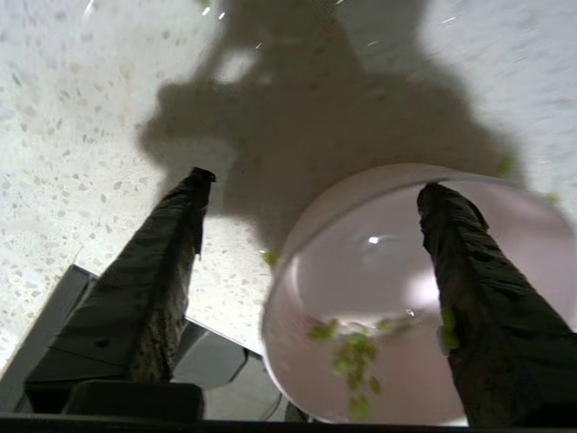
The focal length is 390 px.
In camera coordinates, the surface at (80,104) has a depth of thirteen centimetres.
In camera coordinates, the surface at (194,46) has a depth of thirteen centimetres.
In camera coordinates, the surface at (413,79) has a depth of fourteen centimetres.
In camera coordinates, the surface at (353,264) has a depth of eighteen centimetres.
In camera coordinates, the surface at (54,184) has a depth of fifteen centimetres.
In camera coordinates, the surface at (67,61) has a depth of twelve centimetres.
The surface at (220,216) has a depth from the camera of sixteen centimetres.
